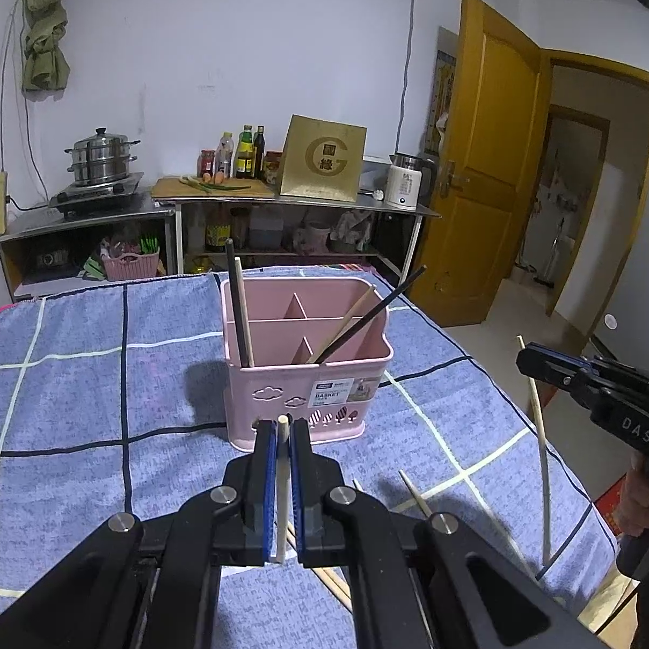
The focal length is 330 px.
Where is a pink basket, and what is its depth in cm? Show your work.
Location: (307, 392)
Opposite edges: (225, 356), (393, 349)
Apparent span = sqrt((393 - 225)**2 + (356 - 349)**2) = 168 px
Real span ~ 15.1 cm
Depth = focal length * real span / apparent span = 330 * 15.1 / 168 = 29.7 cm
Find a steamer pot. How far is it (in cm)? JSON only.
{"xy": [104, 154], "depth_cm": 93.2}
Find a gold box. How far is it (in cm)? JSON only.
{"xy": [323, 157], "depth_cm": 104.4}
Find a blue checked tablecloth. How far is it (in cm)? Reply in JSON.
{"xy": [63, 408], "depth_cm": 31.5}
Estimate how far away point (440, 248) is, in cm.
148.3
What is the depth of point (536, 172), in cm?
134.2
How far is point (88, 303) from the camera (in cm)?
46.7
